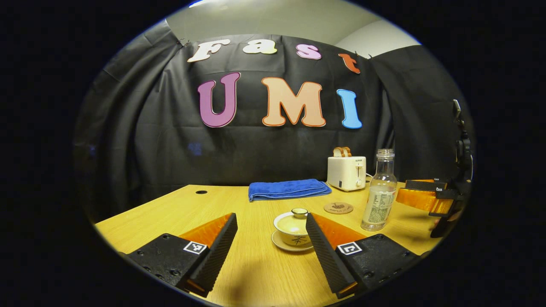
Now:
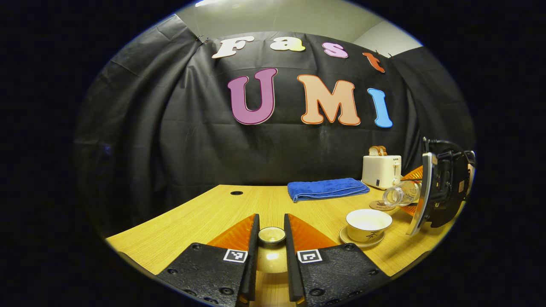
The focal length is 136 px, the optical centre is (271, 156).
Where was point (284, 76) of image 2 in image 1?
[250, 80]
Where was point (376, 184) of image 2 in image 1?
[339, 185]
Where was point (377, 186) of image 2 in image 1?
[340, 187]
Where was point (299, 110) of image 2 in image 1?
[262, 113]
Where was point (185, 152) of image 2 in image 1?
[157, 154]
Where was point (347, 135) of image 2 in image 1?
[311, 136]
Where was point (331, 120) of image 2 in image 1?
[293, 122]
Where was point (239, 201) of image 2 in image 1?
[201, 200]
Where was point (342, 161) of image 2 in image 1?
[306, 162]
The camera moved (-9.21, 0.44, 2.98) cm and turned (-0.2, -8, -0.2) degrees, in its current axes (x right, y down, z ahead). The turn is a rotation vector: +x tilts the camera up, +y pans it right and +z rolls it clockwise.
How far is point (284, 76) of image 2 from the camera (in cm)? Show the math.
Same point in image 1: (250, 80)
Lens distortion: too large to triangulate
Depth: about 62.4 cm
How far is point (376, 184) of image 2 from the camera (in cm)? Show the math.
Same point in image 1: (339, 185)
Lens distortion: too large to triangulate
Depth: about 46.6 cm
